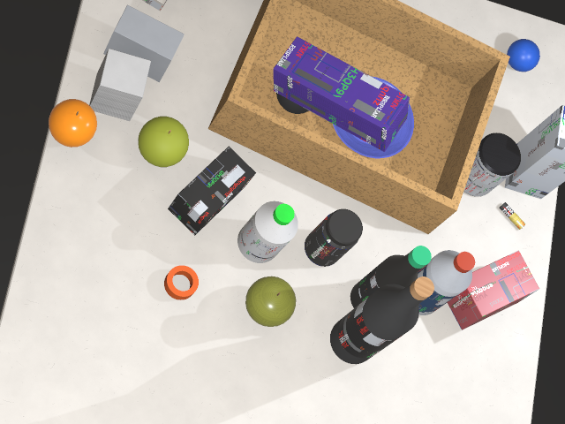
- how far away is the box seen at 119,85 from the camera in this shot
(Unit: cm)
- It's 239 cm away.
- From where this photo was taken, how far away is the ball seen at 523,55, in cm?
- Approximately 269 cm.
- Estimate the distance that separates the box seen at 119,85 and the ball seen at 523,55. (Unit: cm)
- Around 72 cm, point to point.
